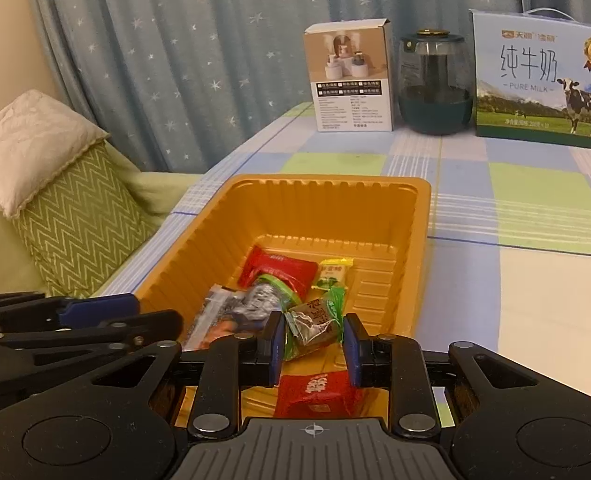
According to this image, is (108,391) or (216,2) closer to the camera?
(108,391)

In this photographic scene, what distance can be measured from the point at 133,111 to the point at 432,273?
1201 mm

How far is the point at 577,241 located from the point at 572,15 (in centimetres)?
49.4

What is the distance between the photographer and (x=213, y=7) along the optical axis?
0.739 meters

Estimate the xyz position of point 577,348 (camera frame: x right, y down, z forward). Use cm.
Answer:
(22.3, 8.8, 20.4)

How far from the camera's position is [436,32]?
1.457 ft

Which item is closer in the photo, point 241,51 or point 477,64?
point 477,64

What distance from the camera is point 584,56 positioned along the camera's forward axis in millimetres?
333

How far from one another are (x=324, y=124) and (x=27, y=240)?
0.880 metres

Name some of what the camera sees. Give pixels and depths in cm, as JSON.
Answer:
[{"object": "green-wrapped candy", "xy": [311, 323], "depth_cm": 14.4}, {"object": "zigzag cushion", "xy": [75, 222], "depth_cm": 89.9}, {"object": "tray", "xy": [328, 182], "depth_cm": 34.6}]

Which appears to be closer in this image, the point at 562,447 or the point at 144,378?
the point at 562,447

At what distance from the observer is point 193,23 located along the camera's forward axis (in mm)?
778

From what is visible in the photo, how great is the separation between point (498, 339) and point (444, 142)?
35.9 centimetres

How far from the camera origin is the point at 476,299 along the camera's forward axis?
0.896 feet

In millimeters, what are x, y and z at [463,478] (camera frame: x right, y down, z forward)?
(26, 38, 41)

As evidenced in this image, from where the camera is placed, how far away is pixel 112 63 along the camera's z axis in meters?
1.008

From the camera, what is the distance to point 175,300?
29.4 cm

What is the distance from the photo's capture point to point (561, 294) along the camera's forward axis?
24.7cm
